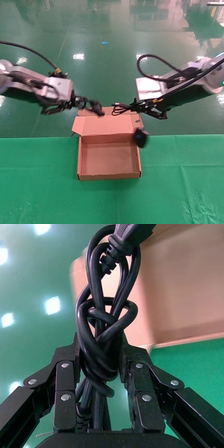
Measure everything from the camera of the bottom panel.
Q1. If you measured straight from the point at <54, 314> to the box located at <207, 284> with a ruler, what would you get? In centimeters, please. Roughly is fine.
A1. 39 centimeters

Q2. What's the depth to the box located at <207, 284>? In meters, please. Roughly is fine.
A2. 0.39 meters

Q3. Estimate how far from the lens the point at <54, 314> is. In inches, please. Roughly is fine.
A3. 23 inches

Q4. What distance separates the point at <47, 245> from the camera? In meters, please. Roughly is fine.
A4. 0.57 meters

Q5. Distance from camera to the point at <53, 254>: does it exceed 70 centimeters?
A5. No

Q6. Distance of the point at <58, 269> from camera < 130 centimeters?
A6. Yes

